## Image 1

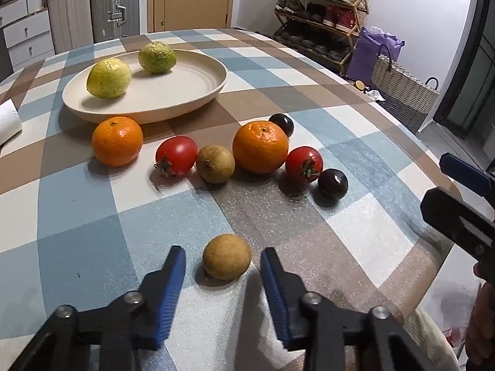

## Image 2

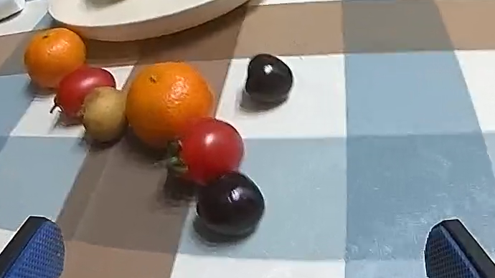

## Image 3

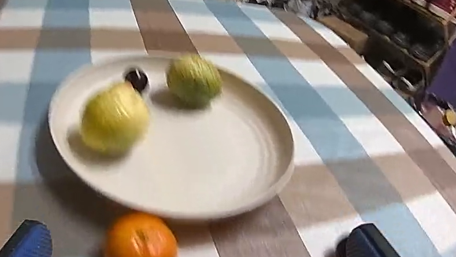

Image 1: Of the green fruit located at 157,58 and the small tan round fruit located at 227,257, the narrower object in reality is the small tan round fruit.
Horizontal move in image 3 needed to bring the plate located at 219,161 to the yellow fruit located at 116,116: left.
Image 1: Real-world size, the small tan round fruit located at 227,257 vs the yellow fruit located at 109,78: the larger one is the yellow fruit.
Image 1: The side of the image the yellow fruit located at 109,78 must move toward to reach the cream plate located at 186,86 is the right.
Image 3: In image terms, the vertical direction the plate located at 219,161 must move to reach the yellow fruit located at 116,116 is up.
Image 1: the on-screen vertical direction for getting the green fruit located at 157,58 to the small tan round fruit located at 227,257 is down
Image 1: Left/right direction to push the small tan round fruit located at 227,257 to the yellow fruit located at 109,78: left.
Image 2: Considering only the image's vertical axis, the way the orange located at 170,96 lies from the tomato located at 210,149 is up.
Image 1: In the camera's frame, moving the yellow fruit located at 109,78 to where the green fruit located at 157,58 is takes 1.3in right, 2.2in up and 2.3in forward.
